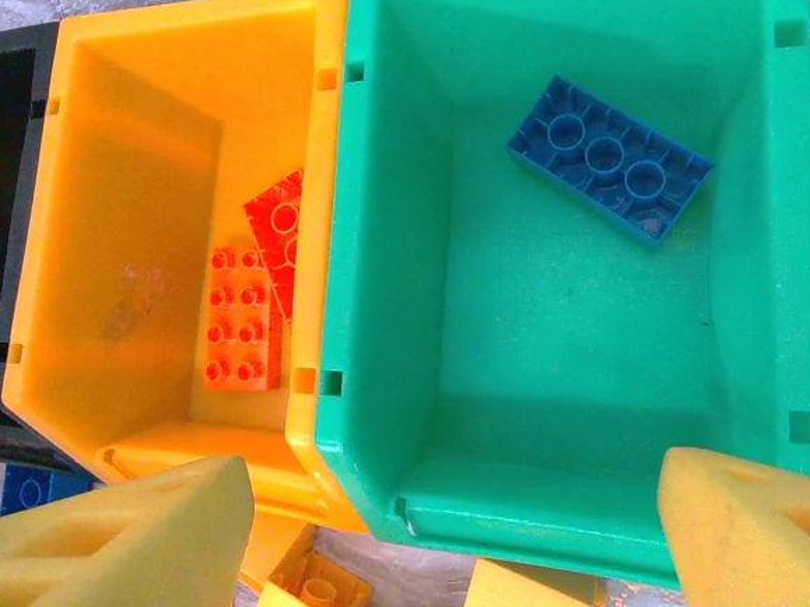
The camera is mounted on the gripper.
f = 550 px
**Determine whether the blue brick @ 638,176 is wider than 1.7 centimeters.**
Yes.

**For the blue brick @ 638,176 and the orange-yellow bin, whose distance to the camera is larger?**
The orange-yellow bin.

**Give an estimate of the overall length of the blue brick @ 638,176. No need to be exact.**
6 centimeters.

**What's the distance between the orange-yellow bin @ 190,104 and the blue brick @ 638,176? No need to be exact.**
19 centimeters.

